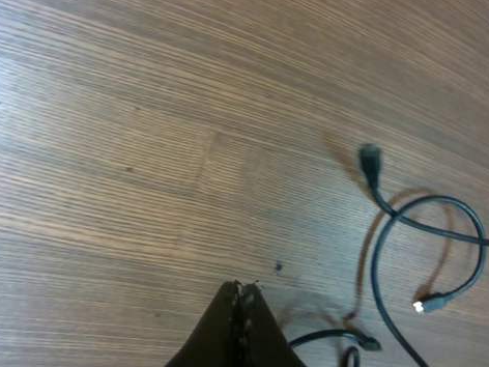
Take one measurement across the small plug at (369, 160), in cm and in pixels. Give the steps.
Physical size ≈ 3.7 cm
Edge pixels: (369, 144), (369, 188)
Size in pixels = 188 - 144 = 44 px
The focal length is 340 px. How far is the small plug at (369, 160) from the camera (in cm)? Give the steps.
Distance from the camera = focal length · physical size / size in pixels = 340 · 3.7 / 44 = 28.6 cm
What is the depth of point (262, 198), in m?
0.255
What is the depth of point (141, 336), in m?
0.241
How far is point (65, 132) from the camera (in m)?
0.207
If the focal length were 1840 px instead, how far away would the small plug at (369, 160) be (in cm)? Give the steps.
Distance from the camera = focal length · physical size / size in pixels = 1840 · 3.7 / 44 = 154.7 cm
